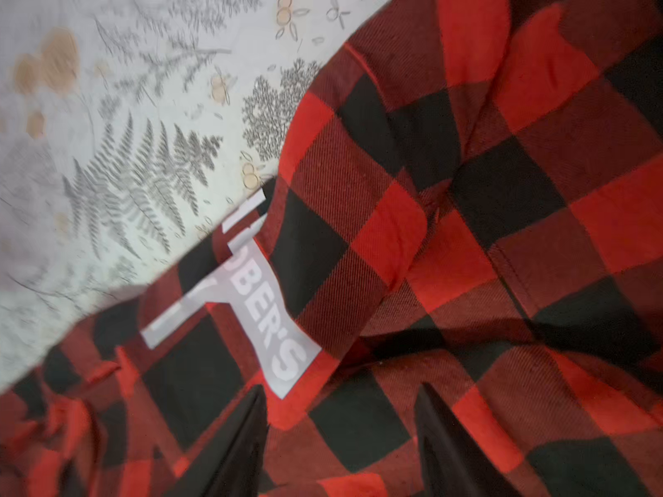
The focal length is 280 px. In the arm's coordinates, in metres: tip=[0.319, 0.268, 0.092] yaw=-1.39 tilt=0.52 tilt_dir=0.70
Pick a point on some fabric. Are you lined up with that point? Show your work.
Fabric: at (499, 239)
Where the gripper would land: (372, 331)
Gap right in the picture ≈ 0.066 m
Gap up in the picture ≈ 0.050 m
Picture right, in the arm's axes = (cos(yaw), sin(yaw)) = (cos(-1.39), sin(-1.39)) = (0.180, -0.984)
Picture up, in the arm's axes = (-sin(yaw), cos(yaw)) = (0.984, 0.180)
Move = gap right × picture right + gap up × picture up = 0.066 × (0.180, -0.984) + 0.050 × (0.984, 0.180) = (0.061, -0.056) m
Goal = tip + move = (0.319, 0.268) + (0.061, -0.056) = (0.380, 0.212) m
Distance to move = √(0.061² + (-0.056)²) = 0.083 m
Lined up (within 0.02 m)? 0.083 ≥ 0.02, so no
